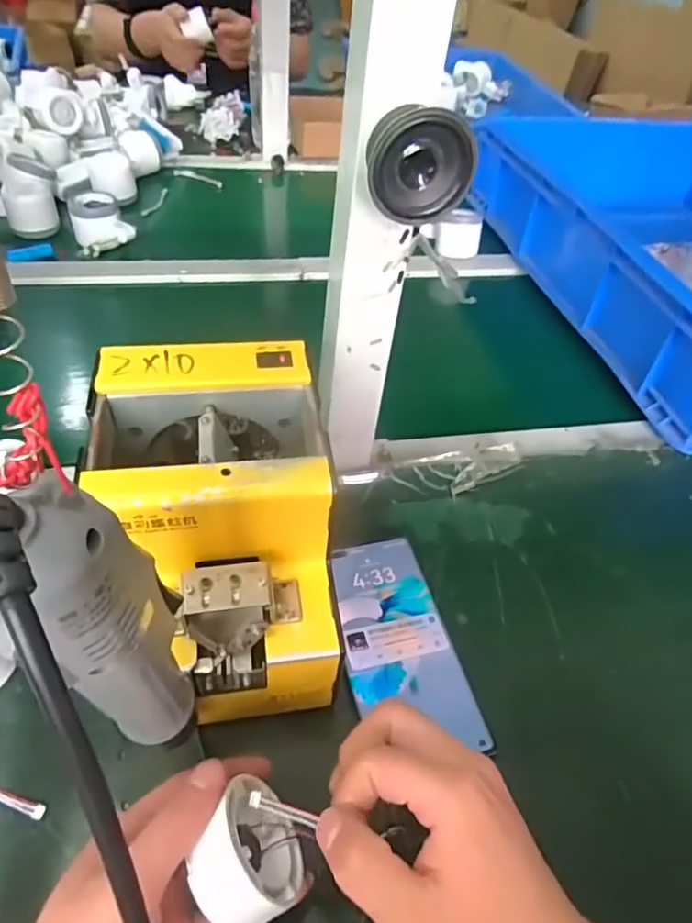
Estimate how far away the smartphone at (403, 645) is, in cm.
39.3
